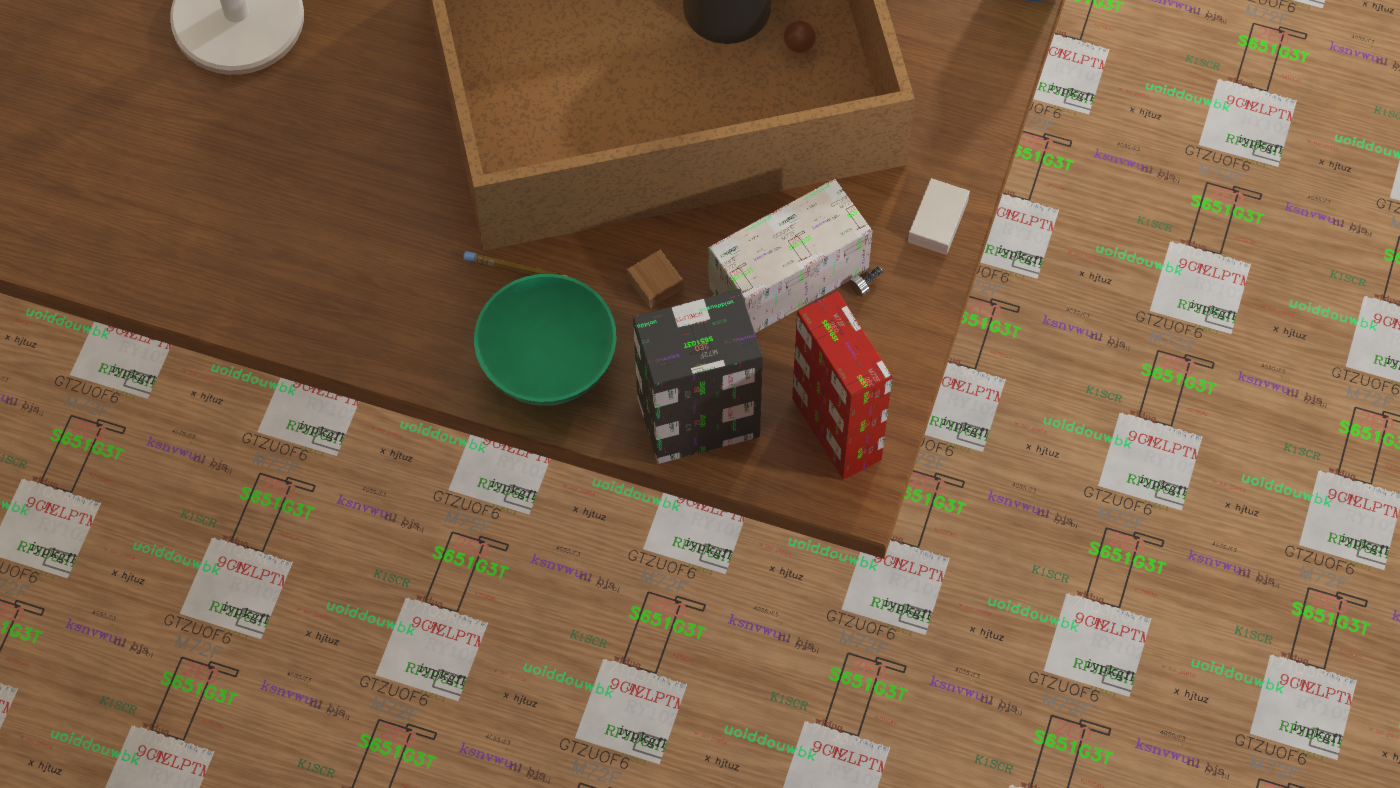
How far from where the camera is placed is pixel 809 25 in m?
2.774

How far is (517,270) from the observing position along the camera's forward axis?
2694 millimetres

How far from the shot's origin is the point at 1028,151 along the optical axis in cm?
368.3

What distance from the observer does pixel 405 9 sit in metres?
2.817

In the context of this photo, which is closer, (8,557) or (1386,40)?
(8,557)

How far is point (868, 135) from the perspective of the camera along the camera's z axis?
105.36 inches

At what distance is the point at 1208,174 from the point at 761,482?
1255 millimetres

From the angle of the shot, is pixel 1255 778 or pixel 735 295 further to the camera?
pixel 1255 778

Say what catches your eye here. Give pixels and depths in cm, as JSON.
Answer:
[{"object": "bolt", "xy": [863, 282], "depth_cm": 267.2}, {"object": "box", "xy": [840, 385], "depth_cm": 246.6}]

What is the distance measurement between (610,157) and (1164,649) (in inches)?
44.22

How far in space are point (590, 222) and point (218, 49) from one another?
39.8cm

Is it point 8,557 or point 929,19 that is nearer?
point 929,19

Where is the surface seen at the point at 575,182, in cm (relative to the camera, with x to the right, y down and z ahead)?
(-11.1, -18.8, 263.2)

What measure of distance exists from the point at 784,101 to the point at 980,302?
88.1 cm

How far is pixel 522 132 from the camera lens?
2.757 m

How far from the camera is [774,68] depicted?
278.5cm

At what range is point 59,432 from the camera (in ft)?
11.575

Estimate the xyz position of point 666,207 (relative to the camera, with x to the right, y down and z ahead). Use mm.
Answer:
(-31, -171, 2713)
